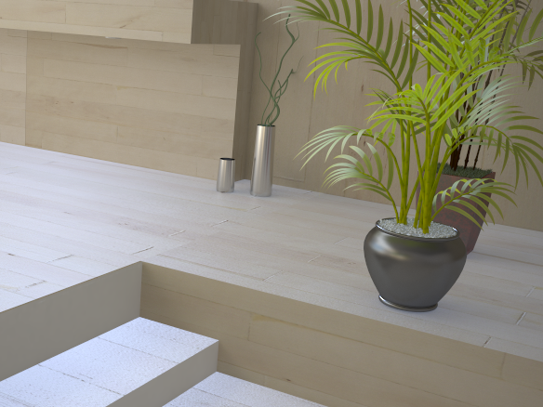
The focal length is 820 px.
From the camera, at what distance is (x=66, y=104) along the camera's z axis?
3945mm

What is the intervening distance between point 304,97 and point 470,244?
1.10m

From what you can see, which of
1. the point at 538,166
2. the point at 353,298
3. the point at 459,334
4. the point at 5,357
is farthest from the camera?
the point at 538,166

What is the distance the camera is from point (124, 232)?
2646 mm

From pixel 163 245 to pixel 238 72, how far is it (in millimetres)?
1198

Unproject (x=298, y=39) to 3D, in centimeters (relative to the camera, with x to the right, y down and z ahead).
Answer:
(11, -69, 350)

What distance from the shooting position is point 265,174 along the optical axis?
3.35 metres

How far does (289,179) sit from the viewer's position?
3621 millimetres

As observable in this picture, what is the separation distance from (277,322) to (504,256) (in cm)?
95

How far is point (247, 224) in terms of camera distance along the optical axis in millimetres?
2902

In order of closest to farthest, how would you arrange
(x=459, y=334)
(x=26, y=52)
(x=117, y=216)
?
(x=459, y=334) < (x=117, y=216) < (x=26, y=52)

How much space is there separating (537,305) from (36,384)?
1339mm

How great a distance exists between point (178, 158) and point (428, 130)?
6.19ft

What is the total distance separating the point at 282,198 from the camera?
3383 mm

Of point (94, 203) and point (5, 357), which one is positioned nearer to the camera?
point (5, 357)

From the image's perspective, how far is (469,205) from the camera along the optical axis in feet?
7.02

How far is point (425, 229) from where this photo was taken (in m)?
2.10

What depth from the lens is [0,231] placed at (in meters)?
2.53

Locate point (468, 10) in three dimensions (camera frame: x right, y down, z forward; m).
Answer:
(0.43, -0.43, 1.87)

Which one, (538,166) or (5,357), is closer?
(5,357)

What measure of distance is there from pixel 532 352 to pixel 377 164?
2.02 ft

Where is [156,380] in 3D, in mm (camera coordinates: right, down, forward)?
(-283, 438, 2016)

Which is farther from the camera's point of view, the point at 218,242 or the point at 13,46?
the point at 13,46
